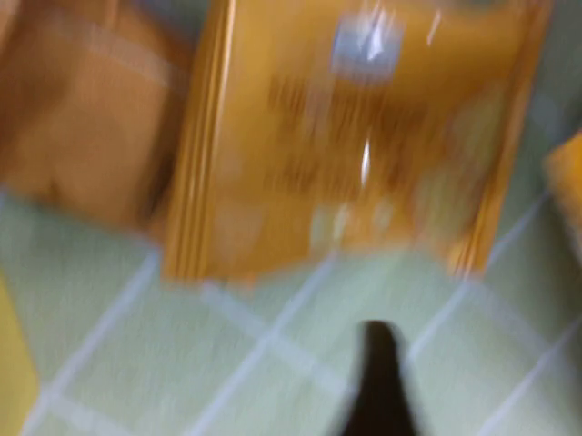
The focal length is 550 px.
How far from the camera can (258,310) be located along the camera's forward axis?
19.0 centimetres

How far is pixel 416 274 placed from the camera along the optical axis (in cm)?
20.4

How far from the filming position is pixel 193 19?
18.2 cm
